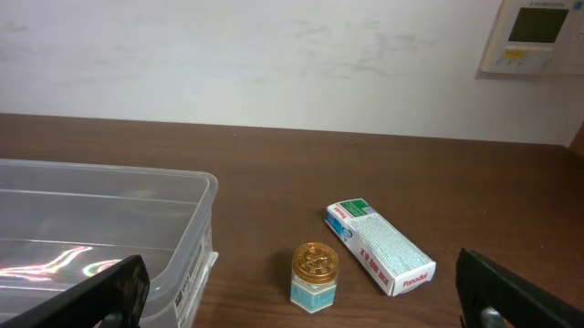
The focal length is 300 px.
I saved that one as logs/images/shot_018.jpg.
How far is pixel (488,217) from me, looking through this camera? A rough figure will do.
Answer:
Approx. 399 millimeters.
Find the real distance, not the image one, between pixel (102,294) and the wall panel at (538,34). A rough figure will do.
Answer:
Approx. 692 millimeters.
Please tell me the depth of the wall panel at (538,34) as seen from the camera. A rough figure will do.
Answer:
Approx. 505 millimeters.
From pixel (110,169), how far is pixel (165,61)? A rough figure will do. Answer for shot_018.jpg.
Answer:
Approx. 358 millimeters.
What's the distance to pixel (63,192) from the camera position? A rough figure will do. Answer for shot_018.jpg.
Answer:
Approx. 295 millimeters.
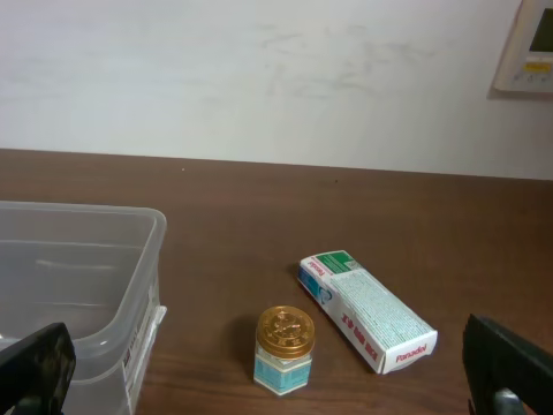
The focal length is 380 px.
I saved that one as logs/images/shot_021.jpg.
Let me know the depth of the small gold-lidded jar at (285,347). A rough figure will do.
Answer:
Approx. 241 millimeters.
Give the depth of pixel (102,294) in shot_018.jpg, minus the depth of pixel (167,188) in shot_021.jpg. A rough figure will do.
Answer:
-453 millimeters.
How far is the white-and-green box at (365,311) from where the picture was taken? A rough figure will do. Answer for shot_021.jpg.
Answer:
Approx. 300 millimeters.
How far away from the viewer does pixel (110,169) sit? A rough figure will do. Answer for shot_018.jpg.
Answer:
Approx. 280 millimeters.
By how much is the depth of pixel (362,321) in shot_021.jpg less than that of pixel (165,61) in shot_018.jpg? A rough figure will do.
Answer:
274 millimeters.
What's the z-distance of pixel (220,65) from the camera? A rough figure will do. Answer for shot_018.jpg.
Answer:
Approx. 567 millimeters.
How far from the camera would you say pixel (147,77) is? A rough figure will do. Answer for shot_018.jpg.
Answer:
Approx. 584 millimeters.
